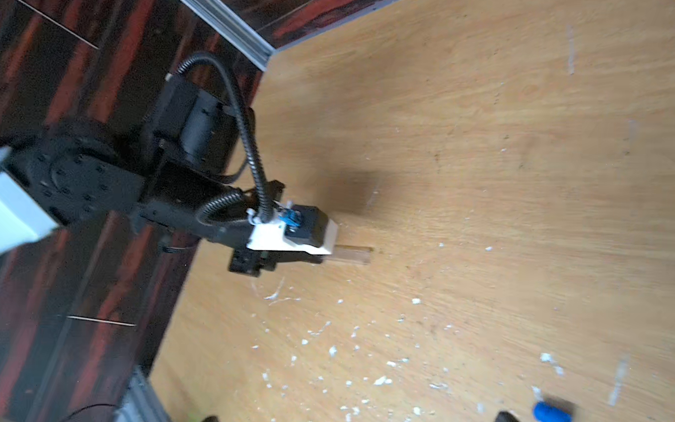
point (635, 248) z-depth: 21.6 cm
distance from point (635, 248) to point (618, 177): 5.2 cm
point (315, 416) camera depth: 35.2 cm
nearer to lens (point (618, 177) / point (571, 54)): Point (618, 177)
depth reading for point (80, 371): 67.1 cm
point (344, 188) depth: 45.5 cm
point (521, 270) depth from viewpoint: 26.1 cm
